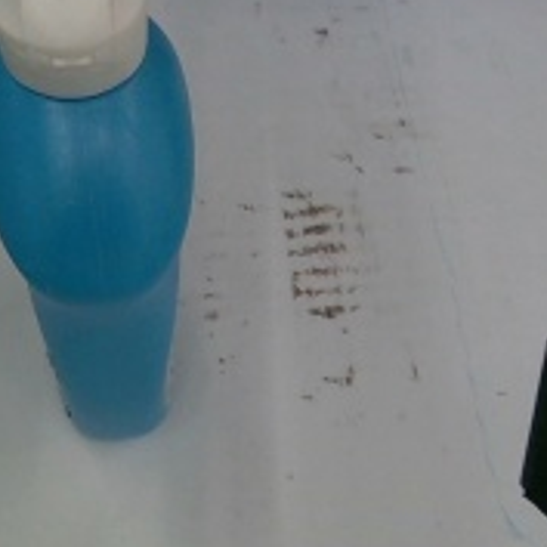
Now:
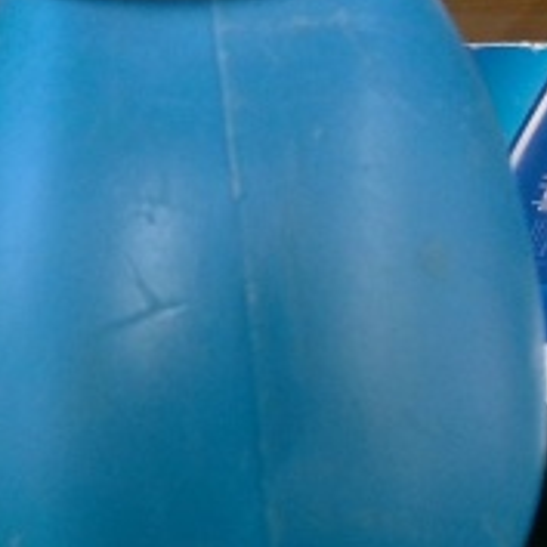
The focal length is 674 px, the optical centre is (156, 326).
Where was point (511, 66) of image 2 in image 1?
out of view
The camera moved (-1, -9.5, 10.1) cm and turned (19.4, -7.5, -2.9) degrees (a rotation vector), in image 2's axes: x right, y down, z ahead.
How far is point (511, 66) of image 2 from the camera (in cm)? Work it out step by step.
Same point in image 1: out of view, so can't triangulate
Depth ≈ 24.9 cm
